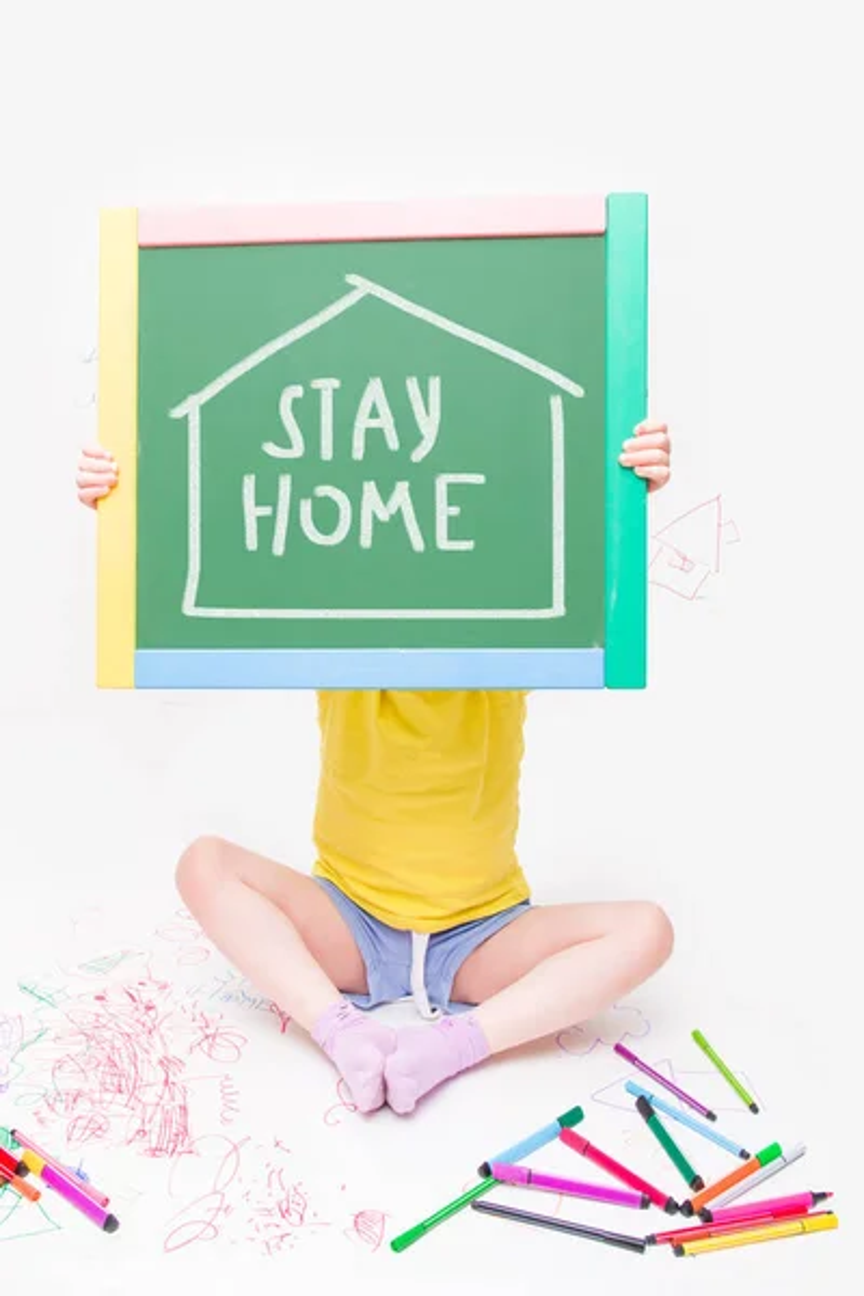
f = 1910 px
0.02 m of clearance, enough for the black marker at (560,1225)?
yes

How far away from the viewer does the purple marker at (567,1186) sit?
about 1.5 m

